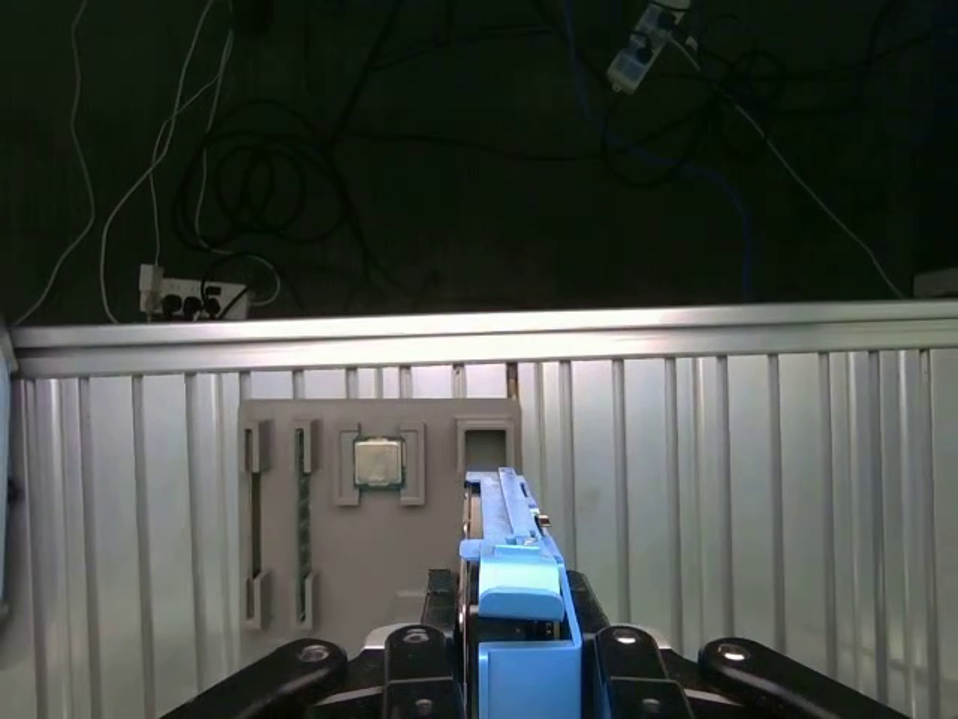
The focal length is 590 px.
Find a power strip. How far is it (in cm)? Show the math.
Position in the image: (650, 36)
Edge pixels: (631, 31), (661, 51)
Apparent size = sqrt((661 - 631)^2 + (51 - 31)^2) = 36 px
True size: about 7.8 cm
Depth = focal length * true size / apparent size = 590 * 7.8 / 36 = 127.8 cm
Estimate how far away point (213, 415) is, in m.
0.439
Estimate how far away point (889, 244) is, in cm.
129.9
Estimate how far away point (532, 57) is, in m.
1.268
